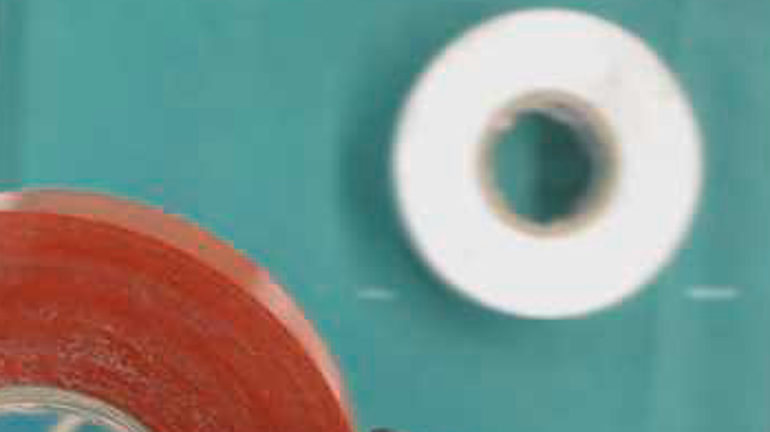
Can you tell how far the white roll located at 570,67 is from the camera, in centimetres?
35.3 cm.
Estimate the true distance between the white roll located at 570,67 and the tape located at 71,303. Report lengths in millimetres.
250 mm.
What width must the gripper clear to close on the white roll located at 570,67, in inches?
3.1 in.
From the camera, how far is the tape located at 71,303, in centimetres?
13.6 cm.
